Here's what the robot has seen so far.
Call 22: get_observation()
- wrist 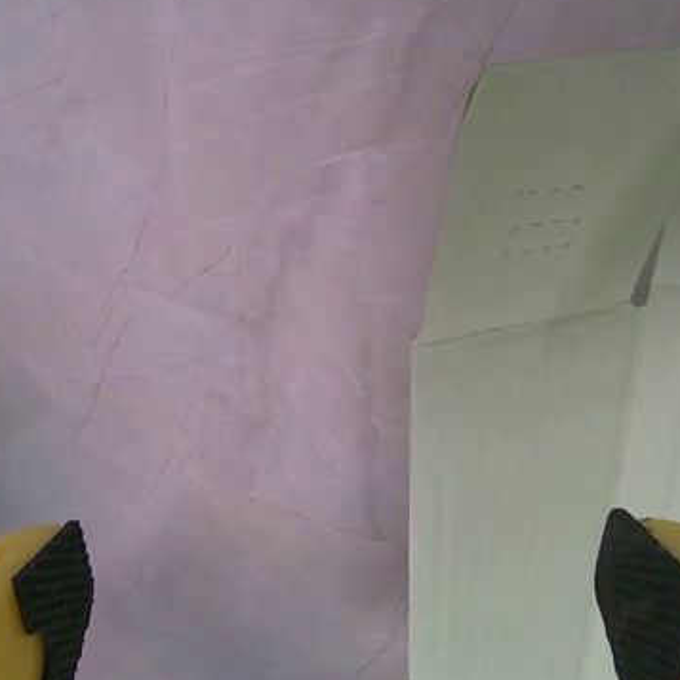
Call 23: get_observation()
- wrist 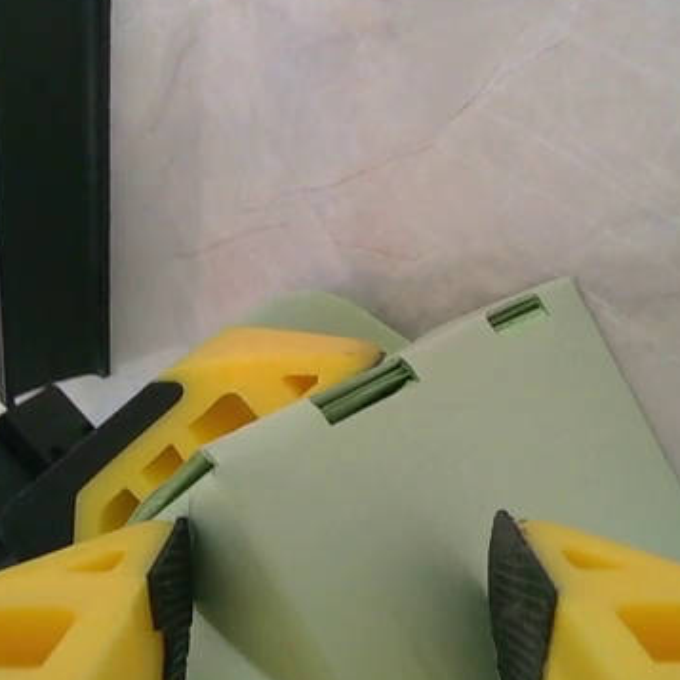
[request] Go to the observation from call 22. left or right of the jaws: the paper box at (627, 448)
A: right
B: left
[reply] A
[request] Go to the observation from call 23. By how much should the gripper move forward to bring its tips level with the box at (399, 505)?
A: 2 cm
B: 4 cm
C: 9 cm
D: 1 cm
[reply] D
